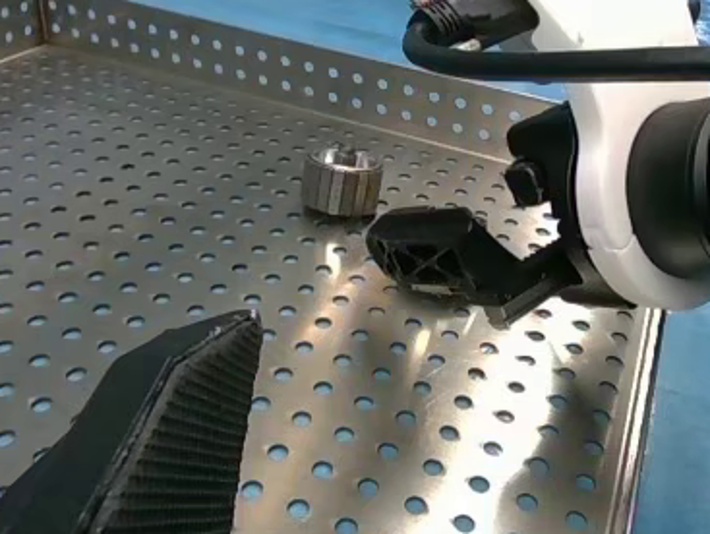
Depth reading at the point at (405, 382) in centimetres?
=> 25.2
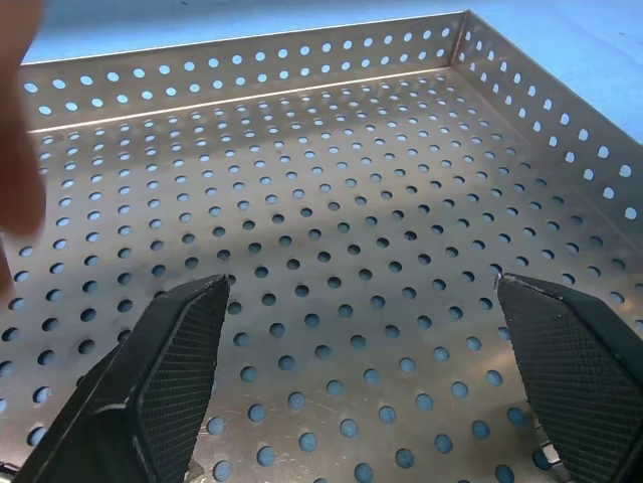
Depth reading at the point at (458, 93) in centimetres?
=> 27.1
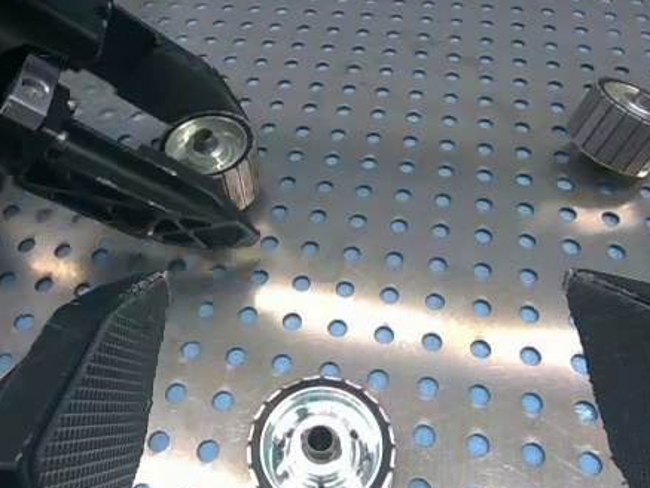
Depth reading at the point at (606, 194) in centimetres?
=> 24.2
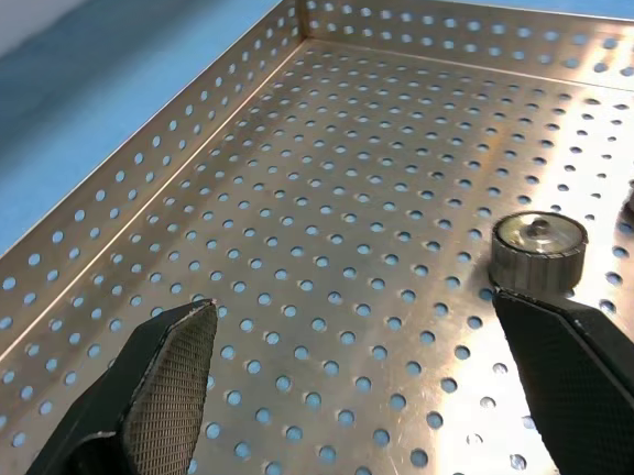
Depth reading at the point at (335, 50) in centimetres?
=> 34.9
